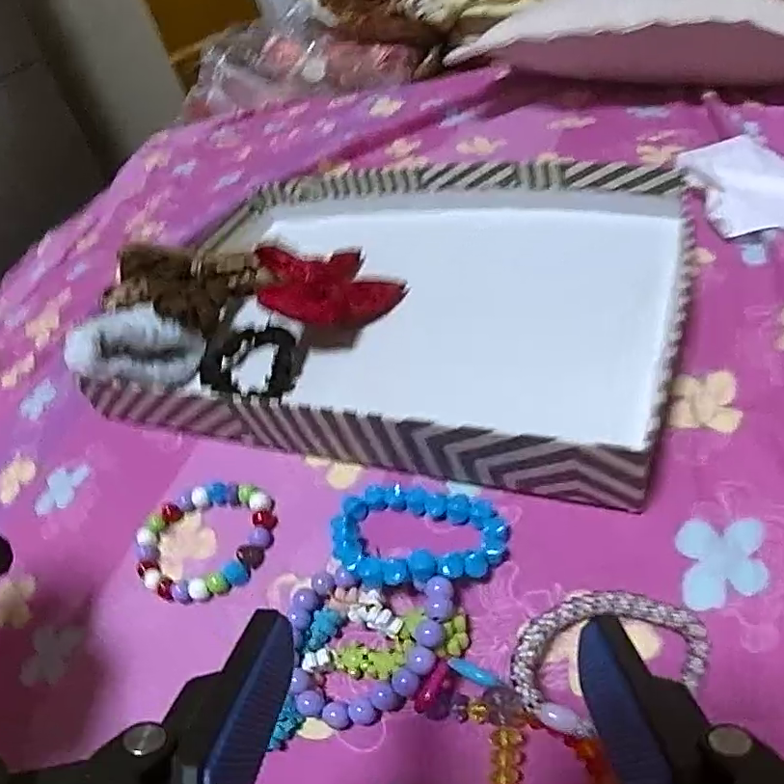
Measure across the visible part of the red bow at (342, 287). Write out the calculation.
True size ≈ 7.7 cm
Edges: (268, 284), (405, 291)
Apparent size = √((405 − 268)² + (291 − 284)²) = 137 px
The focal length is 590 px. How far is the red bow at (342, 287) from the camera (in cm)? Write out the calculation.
Depth = focal length × true size ÷ apparent size = 590 × 7.7 ÷ 137 = 33.2 cm
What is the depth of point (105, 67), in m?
1.25
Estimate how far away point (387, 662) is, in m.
0.19
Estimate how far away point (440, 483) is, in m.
0.24
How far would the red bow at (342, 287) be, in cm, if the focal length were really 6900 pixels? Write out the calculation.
Depth = focal length × true size ÷ apparent size = 6900 × 7.7 ÷ 137 = 387.8 cm
